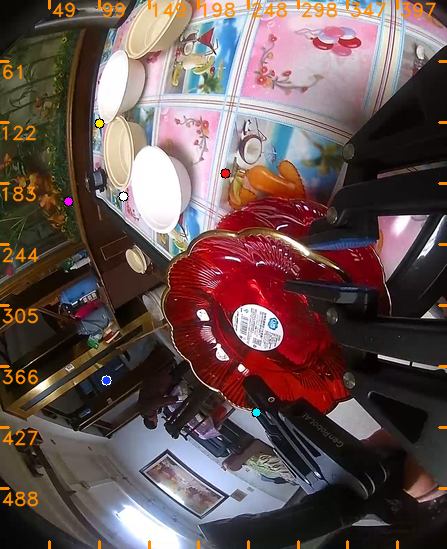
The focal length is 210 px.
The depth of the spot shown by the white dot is 449 millimetres.
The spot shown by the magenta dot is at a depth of 991 millimetres.
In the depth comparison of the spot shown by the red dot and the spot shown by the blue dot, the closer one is the spot shown by the red dot.
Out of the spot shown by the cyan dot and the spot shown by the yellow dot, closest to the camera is the spot shown by the cyan dot.
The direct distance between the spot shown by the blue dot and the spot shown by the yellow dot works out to 4837 millimetres.
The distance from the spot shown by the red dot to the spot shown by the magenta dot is 1346 millimetres.
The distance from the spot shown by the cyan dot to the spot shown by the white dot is 518 millimetres.
